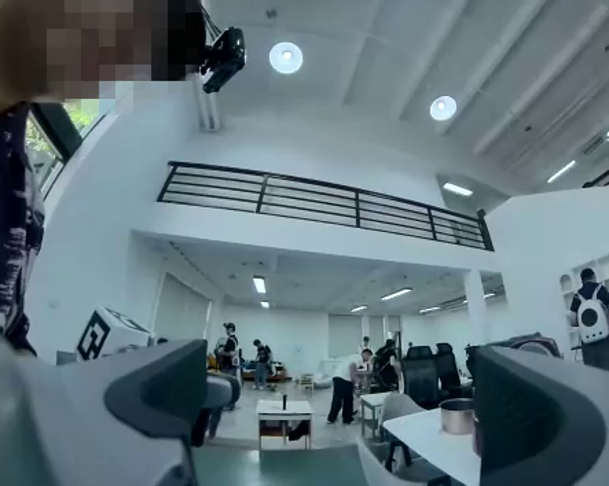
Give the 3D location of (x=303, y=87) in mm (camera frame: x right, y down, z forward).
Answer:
(-127, -3503, 4089)

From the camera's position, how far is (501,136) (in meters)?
4.056

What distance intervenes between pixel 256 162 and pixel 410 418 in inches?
155.53

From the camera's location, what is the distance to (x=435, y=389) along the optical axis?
6.172 feet

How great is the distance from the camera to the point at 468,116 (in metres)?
4.054

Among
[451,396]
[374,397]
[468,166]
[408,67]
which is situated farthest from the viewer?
[468,166]

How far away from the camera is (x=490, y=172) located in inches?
182.02

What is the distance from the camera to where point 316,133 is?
13.262 feet

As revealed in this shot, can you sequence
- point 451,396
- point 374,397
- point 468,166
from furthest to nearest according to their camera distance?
1. point 468,166
2. point 374,397
3. point 451,396

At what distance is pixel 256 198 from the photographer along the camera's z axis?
3.212m

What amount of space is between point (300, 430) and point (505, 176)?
8395 mm

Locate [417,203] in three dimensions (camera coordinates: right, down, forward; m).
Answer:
(2.125, -0.769, 3.552)

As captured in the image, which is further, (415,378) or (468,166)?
(468,166)

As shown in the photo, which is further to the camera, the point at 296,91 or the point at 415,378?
the point at 296,91

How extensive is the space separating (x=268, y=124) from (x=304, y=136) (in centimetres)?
78.3

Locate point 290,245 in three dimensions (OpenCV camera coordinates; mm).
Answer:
(-180, 26, 2705)

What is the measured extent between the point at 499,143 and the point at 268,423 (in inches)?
330.95

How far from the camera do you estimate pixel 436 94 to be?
383.5cm

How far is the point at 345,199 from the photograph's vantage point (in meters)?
3.444

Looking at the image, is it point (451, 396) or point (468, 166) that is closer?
point (451, 396)

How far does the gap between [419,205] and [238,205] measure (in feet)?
10.631

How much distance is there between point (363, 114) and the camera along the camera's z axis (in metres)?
4.554

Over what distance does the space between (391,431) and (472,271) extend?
10.905ft
